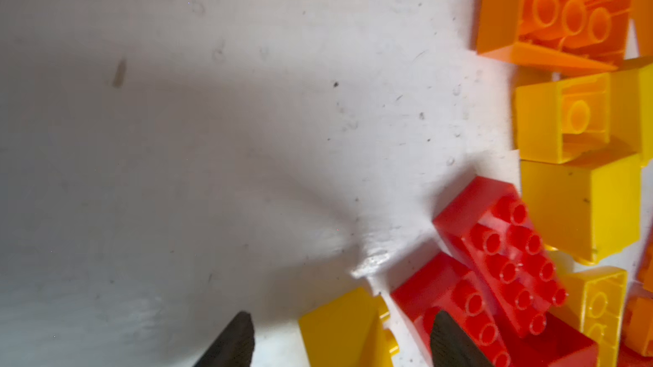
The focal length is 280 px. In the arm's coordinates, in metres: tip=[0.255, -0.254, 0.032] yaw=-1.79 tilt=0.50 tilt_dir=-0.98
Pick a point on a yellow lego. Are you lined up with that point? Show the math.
Yellow lego: pixel (344, 357)
Going straight down, the gripper lands at: (323, 292)
Offset right in the picture ≈ 0.000 m
Offset up in the picture ≈ -0.007 m
Picture right, in the arm's axes = (cos(yaw), sin(yaw)) = (cos(-1.79), sin(-1.79)) = (-0.217, -0.976)
Picture up, in the arm's axes = (-sin(yaw), cos(yaw)) = (0.976, -0.217)
Move = offset right × picture right + offset up × picture up = 0.000 × (-0.217, -0.976) + (-0.007) × (0.976, -0.217) = (-0.007, 0.002) m
Goal = tip + move = (0.255, -0.254) + (-0.007, 0.002) = (0.248, -0.252) m
Length of the move = √((-0.007)² + 0.002²) = 0.007 m
Lined up (within 0.02 m)? 0.007 < 0.02, so yes
